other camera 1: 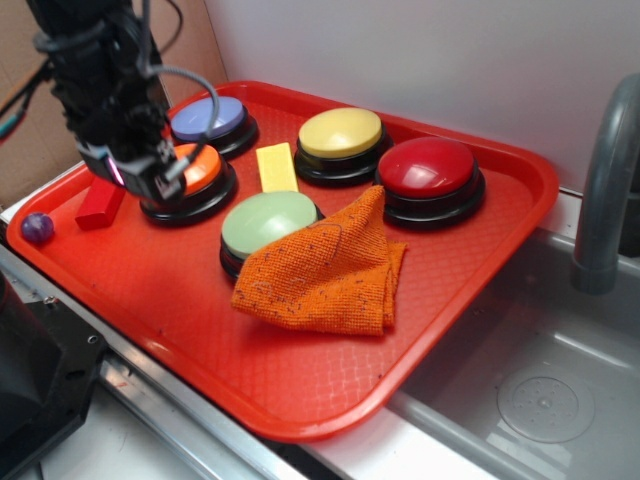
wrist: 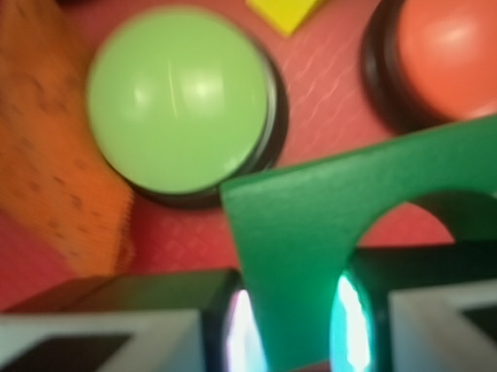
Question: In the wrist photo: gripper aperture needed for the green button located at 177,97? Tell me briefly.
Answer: I'd put it at 7.0cm.

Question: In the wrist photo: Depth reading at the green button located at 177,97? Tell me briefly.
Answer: That's 11.6cm.

